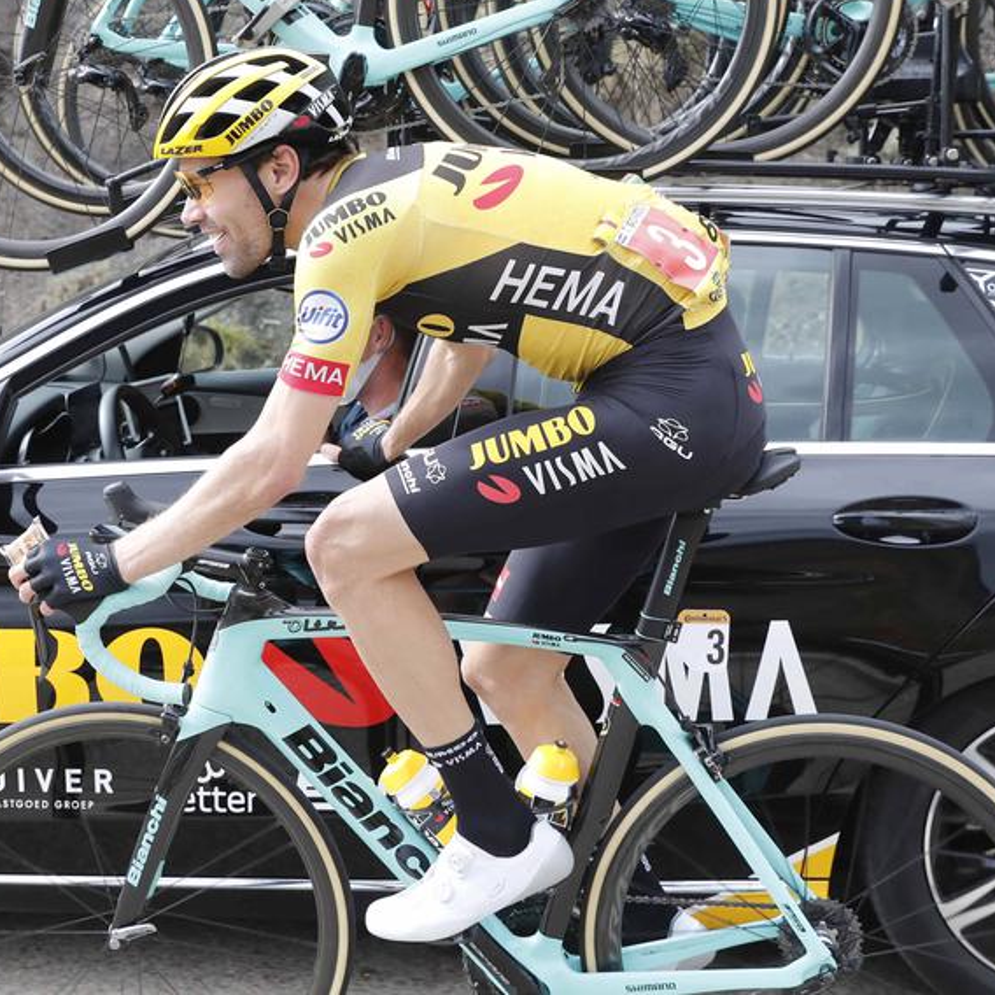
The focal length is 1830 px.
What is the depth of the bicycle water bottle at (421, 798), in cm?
339.3
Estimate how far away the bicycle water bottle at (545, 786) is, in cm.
334.2
